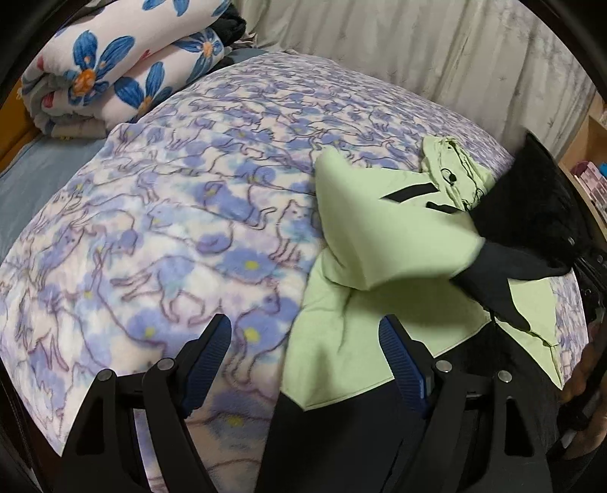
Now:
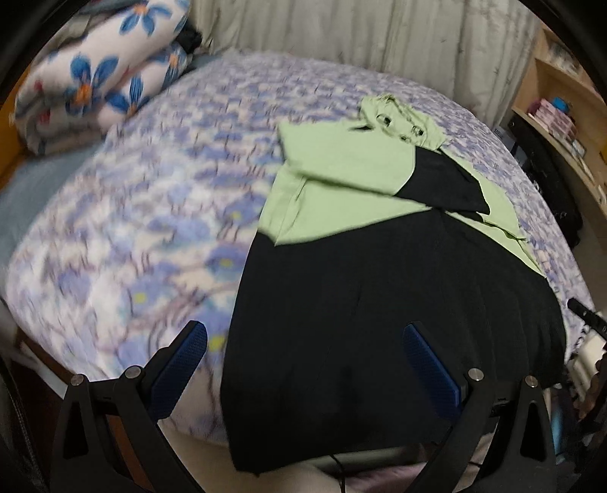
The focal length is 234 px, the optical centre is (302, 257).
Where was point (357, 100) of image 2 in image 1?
[416, 139]
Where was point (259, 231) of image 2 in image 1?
[285, 390]
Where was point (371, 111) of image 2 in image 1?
[434, 160]
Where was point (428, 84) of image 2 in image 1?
[480, 123]
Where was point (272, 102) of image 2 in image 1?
[318, 123]
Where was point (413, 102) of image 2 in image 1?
[470, 148]
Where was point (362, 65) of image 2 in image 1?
[414, 89]
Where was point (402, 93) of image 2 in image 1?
[458, 132]
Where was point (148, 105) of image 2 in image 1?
[167, 100]
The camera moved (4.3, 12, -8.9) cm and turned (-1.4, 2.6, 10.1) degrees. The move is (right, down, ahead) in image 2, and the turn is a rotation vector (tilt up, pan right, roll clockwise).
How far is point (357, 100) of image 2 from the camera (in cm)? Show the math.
In image 1: (416, 139)
Lens distortion: too large to triangulate
Depth by eye ≈ 58.5 cm
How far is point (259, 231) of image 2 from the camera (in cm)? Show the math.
In image 1: (285, 390)
Lens distortion: too large to triangulate
Depth by eye ≈ 24.0 cm
